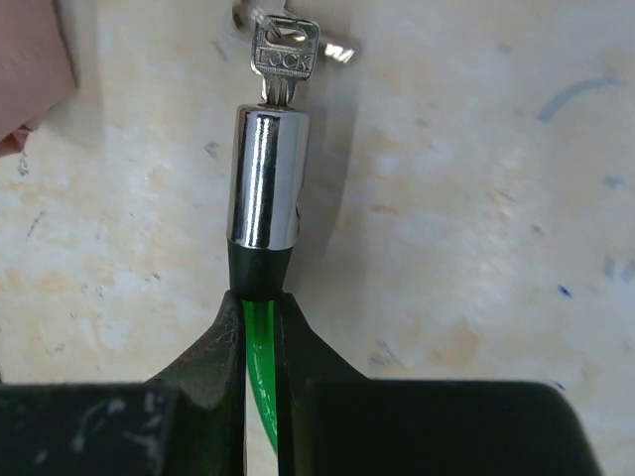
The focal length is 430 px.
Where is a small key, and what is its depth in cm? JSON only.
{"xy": [284, 55], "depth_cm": 11.9}
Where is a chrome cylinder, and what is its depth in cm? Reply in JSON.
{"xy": [272, 128], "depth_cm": 11.7}
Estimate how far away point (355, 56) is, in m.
0.128
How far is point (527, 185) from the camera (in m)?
0.128
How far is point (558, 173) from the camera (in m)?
0.125
